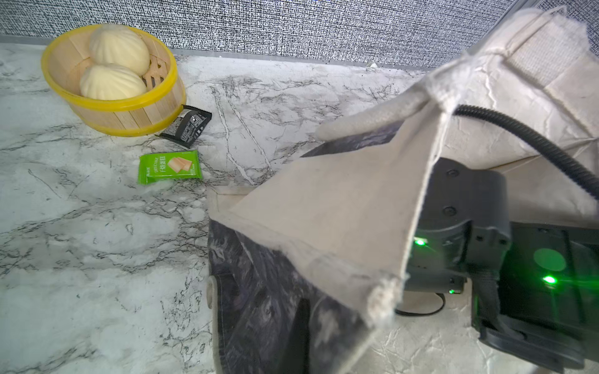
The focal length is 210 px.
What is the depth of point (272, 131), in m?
0.405
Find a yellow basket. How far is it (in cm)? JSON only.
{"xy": [138, 116], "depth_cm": 31.0}
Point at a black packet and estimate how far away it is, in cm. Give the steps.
Position in the image: (188, 125)
Opposite edges: (173, 142), (199, 108)
Size in pixels = sqrt((199 - 173)^2 + (142 - 108)^2) = 43 px
True size: about 6.9 cm
Depth = focal length * true size / size in pixels = 210 * 6.9 / 43 = 33.7 cm
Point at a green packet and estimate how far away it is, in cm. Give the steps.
Position in the image: (173, 165)
Opposite edges: (167, 153), (169, 179)
Size in pixels = sqrt((169 - 167)^2 + (179 - 153)^2) = 26 px
True size: about 4.1 cm
Depth = focal length * true size / size in pixels = 210 * 4.1 / 26 = 33.1 cm
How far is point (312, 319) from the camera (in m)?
0.072
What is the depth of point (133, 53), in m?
0.323
